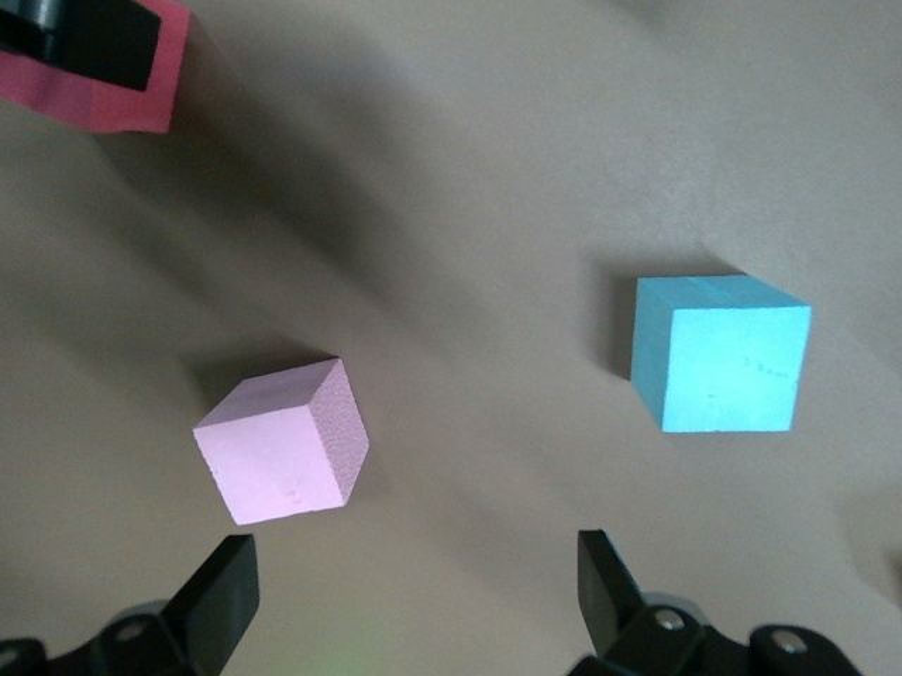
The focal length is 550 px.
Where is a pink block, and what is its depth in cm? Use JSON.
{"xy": [283, 444], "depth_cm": 26.1}
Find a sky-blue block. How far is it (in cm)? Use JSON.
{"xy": [719, 341], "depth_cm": 23.6}
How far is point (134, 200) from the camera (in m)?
0.283
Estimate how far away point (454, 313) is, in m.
0.297
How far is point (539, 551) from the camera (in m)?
0.348
